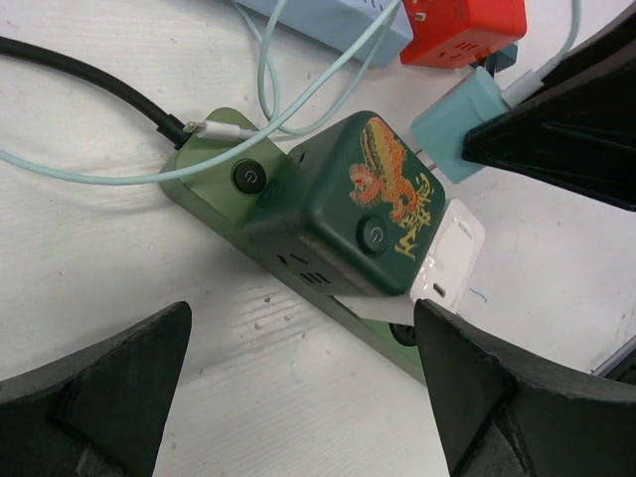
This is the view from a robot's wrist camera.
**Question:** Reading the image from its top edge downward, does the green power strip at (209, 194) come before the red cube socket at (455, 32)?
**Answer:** no

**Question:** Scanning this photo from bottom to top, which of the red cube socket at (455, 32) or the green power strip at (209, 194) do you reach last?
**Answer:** the red cube socket

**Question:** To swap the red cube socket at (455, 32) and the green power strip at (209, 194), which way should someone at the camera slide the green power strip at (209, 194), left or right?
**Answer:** right

